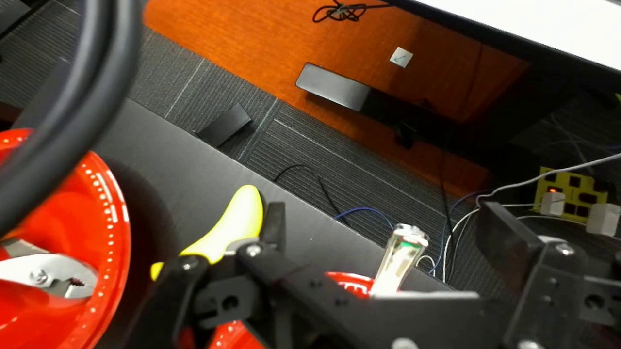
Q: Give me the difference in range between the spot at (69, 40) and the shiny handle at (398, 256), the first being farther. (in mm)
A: about 1112 millimetres
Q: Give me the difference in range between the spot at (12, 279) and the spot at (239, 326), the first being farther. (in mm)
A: about 42 millimetres
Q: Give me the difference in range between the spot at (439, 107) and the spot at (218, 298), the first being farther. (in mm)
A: about 951 millimetres
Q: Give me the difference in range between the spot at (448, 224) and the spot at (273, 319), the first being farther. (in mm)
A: about 893 millimetres
